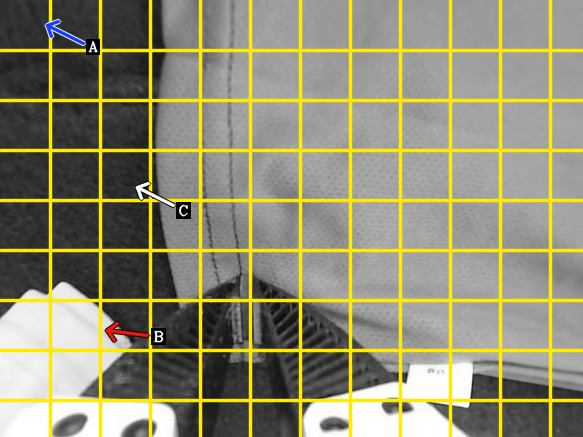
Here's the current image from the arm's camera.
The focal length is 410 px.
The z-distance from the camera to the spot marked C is 5.2 inches.
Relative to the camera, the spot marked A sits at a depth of 5.1 inches.
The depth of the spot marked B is 5.3 inches.
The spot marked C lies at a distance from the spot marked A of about 2.2 inches.
